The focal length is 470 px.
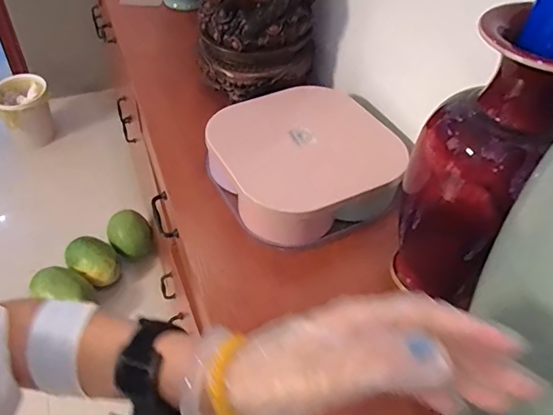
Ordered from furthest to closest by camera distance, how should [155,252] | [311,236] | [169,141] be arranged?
[155,252] → [169,141] → [311,236]

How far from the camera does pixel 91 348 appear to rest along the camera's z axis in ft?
1.061

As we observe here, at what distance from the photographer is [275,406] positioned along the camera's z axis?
0.249m

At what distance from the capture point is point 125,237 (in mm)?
1809

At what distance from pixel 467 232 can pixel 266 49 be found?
46.6cm

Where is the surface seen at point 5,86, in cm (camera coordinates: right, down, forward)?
(-132.6, -59.4, 212.1)

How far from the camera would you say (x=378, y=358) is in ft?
0.763

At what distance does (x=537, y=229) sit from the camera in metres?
0.339

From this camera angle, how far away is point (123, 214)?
177.8 centimetres

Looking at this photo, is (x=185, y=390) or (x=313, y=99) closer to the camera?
(x=185, y=390)

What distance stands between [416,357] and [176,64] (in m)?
0.832

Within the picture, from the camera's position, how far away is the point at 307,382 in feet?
0.796

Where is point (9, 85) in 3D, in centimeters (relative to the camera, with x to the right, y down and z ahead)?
(-130.7, -59.7, 212.0)

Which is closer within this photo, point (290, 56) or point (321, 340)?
point (321, 340)

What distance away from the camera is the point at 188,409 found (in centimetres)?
28.3

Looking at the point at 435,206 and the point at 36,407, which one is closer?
the point at 435,206

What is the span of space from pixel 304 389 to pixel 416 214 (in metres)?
0.321

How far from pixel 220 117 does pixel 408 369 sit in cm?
57.1

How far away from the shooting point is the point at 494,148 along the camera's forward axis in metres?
0.436

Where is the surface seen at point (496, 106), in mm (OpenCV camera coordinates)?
(194, -92, 450)

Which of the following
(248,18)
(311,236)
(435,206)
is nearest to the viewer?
(435,206)

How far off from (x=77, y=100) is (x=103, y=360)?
2.378m

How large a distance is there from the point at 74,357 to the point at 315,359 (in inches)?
7.17
